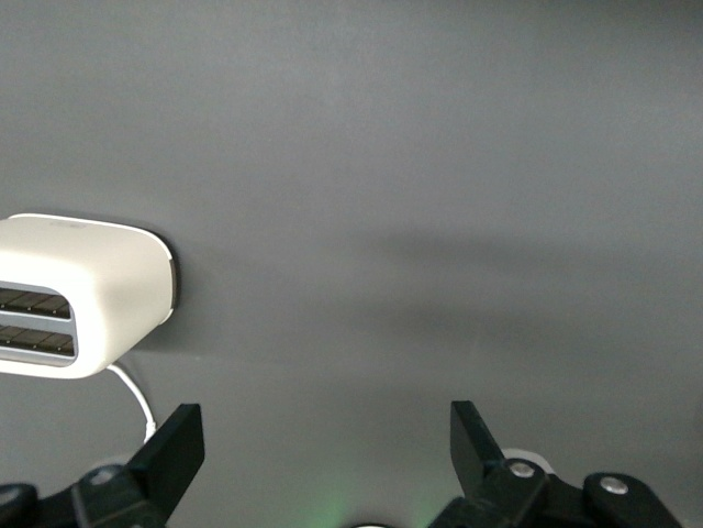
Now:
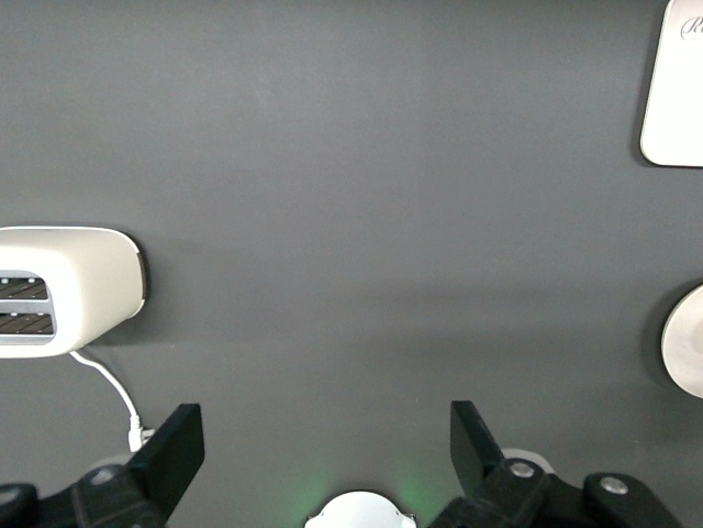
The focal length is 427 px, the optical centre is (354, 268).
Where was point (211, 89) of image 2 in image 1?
[272, 84]
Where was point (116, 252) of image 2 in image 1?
[146, 262]
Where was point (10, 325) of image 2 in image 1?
[26, 337]
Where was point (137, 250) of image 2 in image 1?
[170, 255]
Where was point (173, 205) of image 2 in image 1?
[214, 210]
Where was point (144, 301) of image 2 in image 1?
[172, 310]
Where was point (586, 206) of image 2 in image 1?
[686, 268]
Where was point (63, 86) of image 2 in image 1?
[102, 60]
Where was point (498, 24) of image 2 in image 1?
[627, 44]
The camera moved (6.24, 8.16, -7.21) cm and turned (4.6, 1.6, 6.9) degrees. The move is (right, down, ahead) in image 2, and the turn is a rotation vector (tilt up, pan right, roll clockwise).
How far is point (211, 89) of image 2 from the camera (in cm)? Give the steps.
In image 1: (272, 84)
Lens distortion: small
Without the rotation = (272, 84) rotated by (-4.6, -1.6, -6.9) degrees = (243, 134)
Disparity in y = 134 − 89 = 45 px
Pixels from centre = 134 − 268 = -134 px
Depth = (focal length × move down − pixels from centre × move ahead) / disparity = (427 × 8.16 − (-134) × (-7.21)) / 45 = (3484.32 − 966.14) / 45 = 2518.18 / 45 = 56.0 cm
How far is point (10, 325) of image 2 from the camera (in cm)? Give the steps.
In image 1: (26, 337)
Lens distortion: small
Without the rotation = (26, 337) rotated by (-4.6, -1.6, -6.9) degrees = (13, 416)
Disparity in y = 416 − 325 = 91 px
Pixels from centre = 416 − 268 = 148 px
Depth = (focal length × move down − pixels from centre × move ahead) / disparity = (427 × 8.16 − 148 × (-7.21)) / 91 = (3484.32 − (-1067.08)) / 91 = 4551.4 / 91 = 50.0 cm
